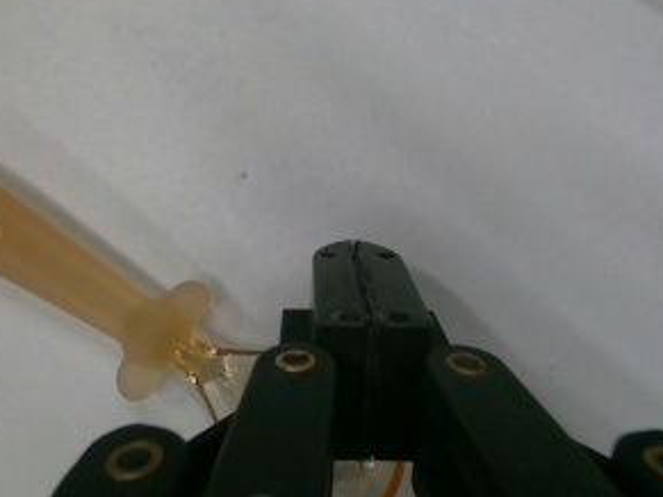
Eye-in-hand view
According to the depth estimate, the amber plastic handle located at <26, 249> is 11.1 centimeters from the camera.
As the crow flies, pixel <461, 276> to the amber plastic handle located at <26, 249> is 10.1 centimeters.
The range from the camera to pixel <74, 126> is 12.1 centimeters.
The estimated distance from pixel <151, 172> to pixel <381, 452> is 8.3 centimeters.
